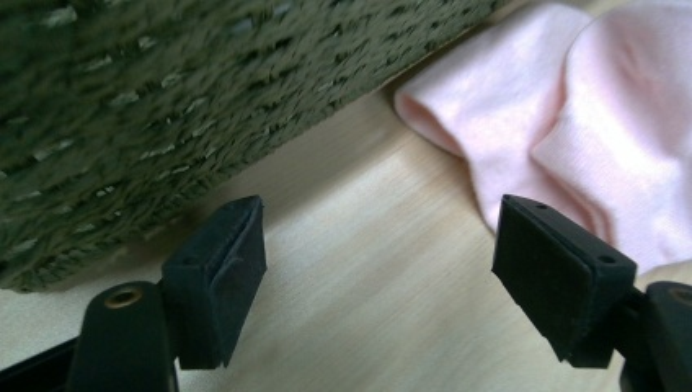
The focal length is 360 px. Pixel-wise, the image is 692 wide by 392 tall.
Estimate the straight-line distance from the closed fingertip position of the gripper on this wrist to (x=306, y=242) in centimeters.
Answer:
2.8

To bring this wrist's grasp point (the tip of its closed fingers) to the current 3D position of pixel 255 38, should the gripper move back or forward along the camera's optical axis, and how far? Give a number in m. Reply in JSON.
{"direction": "back", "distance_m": 0.035}

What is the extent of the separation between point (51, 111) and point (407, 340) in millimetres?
114

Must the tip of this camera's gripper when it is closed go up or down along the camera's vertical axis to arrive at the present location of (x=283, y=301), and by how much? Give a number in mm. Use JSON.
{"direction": "down", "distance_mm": 28}

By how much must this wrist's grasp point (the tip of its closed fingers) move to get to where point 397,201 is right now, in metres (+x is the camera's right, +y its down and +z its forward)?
(0.010, -0.005, 0.022)

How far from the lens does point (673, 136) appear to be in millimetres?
121

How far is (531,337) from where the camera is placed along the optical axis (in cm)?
12.8

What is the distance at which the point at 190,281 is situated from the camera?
0.211ft

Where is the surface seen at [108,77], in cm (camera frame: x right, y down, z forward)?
(-4.3, -2.1, 6.3)

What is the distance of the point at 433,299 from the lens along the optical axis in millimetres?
127

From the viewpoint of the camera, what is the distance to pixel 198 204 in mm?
124

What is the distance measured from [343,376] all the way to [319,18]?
10.7cm

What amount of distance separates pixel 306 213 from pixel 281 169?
0.019 meters

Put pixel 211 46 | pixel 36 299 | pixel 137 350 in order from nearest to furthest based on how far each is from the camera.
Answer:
pixel 137 350 → pixel 211 46 → pixel 36 299

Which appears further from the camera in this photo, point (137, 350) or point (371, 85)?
point (371, 85)

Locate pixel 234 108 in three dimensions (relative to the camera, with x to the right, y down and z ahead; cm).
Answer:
(-3.0, -2.4, 9.5)

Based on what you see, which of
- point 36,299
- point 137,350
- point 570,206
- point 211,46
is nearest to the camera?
point 137,350

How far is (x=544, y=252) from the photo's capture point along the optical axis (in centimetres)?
7.8

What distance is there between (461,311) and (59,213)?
0.123 m

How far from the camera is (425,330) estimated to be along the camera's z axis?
0.404 ft

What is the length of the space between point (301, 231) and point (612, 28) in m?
0.133

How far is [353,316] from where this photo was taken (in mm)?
121

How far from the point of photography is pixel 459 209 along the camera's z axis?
0.138 metres

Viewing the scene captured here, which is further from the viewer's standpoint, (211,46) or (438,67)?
(438,67)

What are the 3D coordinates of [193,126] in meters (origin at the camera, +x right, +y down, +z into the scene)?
(-0.039, -0.018, 0.090)

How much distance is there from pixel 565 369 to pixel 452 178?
0.261ft
